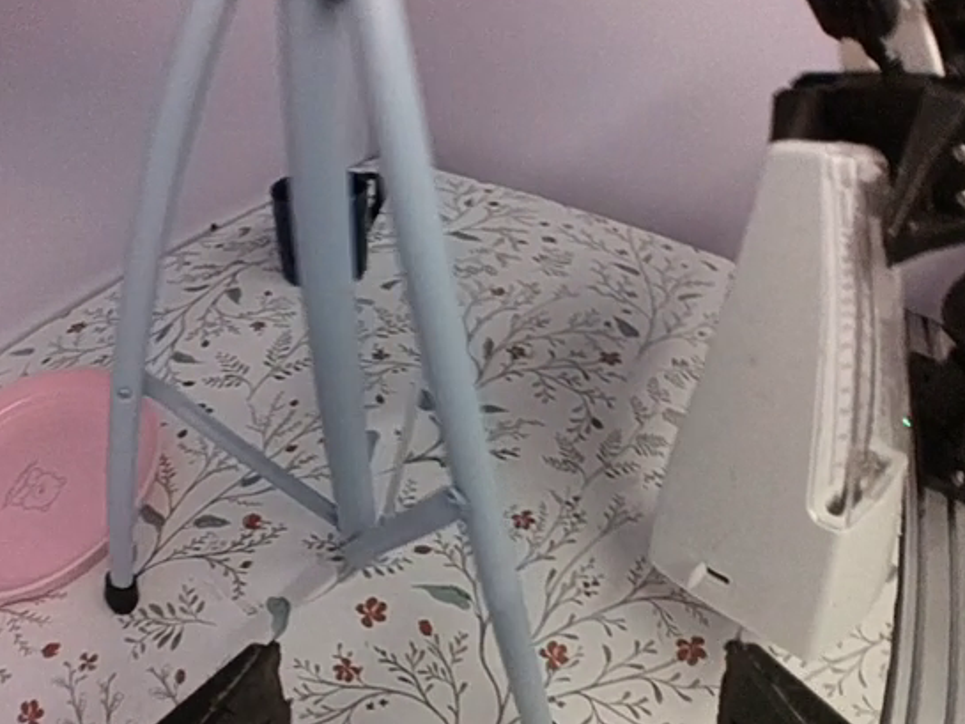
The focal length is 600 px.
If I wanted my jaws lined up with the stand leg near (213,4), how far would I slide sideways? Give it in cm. Estimate: 7.7 cm left.
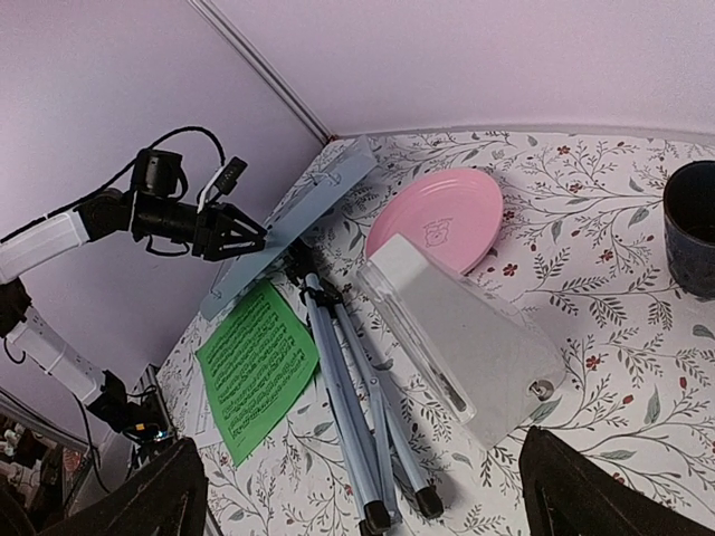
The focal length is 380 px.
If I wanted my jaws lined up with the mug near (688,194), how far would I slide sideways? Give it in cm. Estimate: 28.0 cm right.
